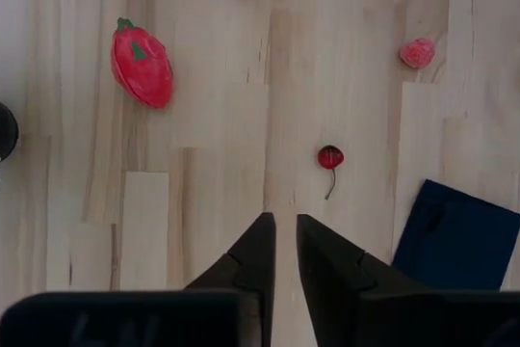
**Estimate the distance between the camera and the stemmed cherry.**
About 11.8 in

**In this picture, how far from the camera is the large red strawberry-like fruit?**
About 10.0 in

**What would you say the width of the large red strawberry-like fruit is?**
About 1.8 in

